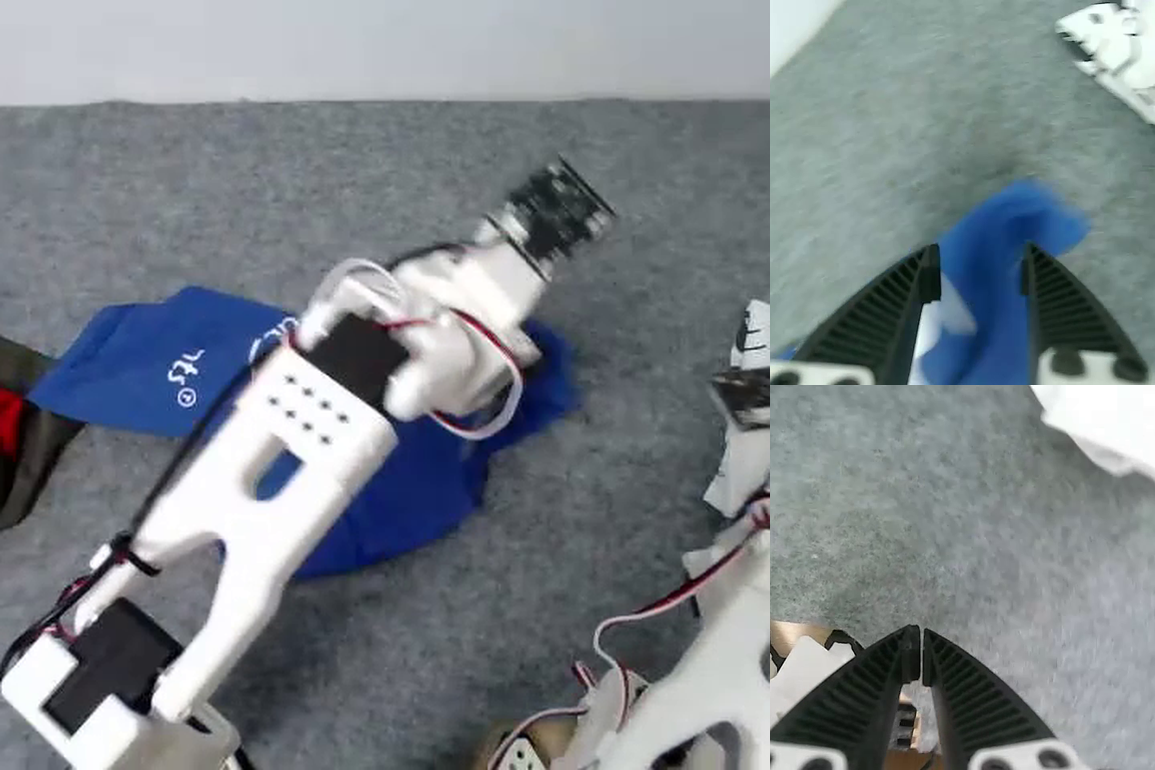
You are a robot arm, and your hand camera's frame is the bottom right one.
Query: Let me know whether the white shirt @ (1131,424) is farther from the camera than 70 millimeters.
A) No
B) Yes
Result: B
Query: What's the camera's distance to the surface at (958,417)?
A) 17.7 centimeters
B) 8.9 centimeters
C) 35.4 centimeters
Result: A
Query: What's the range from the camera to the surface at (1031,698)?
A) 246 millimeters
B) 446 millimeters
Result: A
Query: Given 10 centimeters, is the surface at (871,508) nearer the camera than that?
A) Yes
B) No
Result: B
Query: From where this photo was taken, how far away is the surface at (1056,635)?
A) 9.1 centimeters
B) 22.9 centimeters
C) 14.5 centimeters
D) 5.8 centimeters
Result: B
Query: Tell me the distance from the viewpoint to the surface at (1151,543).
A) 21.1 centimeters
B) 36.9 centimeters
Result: A
